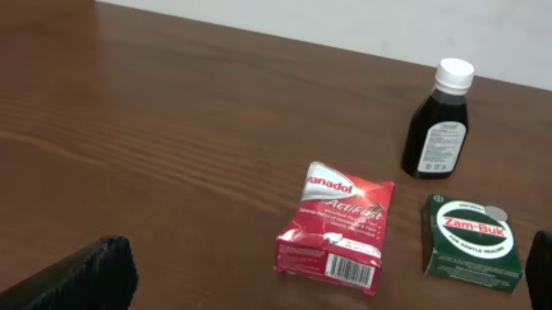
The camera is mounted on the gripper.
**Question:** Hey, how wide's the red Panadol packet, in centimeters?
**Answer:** 6.1

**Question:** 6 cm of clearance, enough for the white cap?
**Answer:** Yes

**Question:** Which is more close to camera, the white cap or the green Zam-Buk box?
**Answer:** green Zam-Buk box

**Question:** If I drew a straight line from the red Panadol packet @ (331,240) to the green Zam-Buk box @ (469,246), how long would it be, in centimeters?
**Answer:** 9.9

